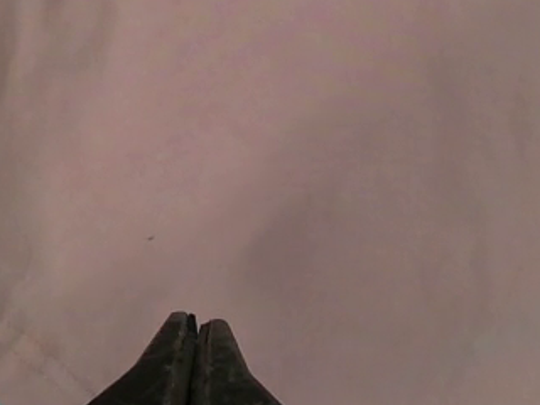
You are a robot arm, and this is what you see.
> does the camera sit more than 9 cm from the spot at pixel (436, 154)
Yes
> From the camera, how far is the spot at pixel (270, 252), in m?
0.186 m
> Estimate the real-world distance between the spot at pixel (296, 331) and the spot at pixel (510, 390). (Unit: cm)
6.2 cm
